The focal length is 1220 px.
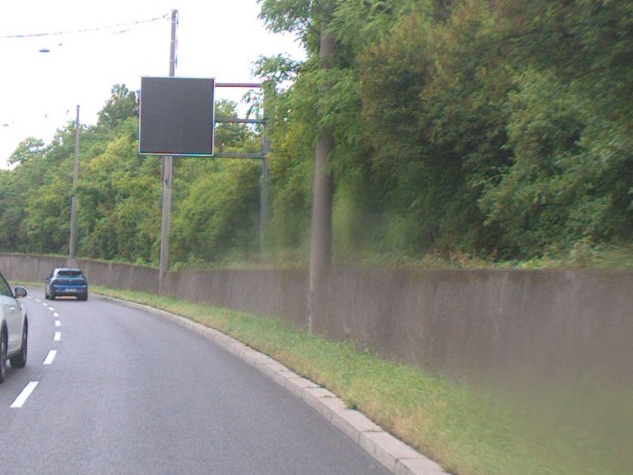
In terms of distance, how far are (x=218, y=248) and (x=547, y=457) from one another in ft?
115

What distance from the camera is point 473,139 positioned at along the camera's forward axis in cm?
1603

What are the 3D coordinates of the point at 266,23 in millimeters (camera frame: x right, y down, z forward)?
(-932, -3770, 22692)

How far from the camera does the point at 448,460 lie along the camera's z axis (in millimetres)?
9043

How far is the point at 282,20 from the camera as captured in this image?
905 inches

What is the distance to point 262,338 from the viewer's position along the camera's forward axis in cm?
2106

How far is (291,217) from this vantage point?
113 ft

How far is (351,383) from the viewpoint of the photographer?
13.7 m

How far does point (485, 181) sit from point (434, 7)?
6.80 metres

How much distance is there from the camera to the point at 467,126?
15.9 metres

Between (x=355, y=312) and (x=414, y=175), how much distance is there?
227cm

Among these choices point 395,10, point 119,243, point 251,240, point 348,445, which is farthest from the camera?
point 119,243

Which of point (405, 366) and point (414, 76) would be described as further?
point (414, 76)

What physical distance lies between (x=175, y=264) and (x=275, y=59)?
3065cm

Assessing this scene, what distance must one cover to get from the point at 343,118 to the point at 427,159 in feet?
13.8

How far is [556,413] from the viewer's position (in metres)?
10.0

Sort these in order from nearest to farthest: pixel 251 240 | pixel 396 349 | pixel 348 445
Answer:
pixel 348 445
pixel 396 349
pixel 251 240

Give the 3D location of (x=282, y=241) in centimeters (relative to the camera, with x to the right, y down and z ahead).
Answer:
(-97, 12, 3473)

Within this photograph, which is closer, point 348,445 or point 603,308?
point 603,308

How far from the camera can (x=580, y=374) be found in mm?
10045

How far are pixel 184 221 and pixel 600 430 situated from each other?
4302cm

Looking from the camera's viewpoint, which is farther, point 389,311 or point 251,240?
point 251,240

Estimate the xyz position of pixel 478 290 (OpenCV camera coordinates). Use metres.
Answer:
(1.73, 0.55, 13.24)
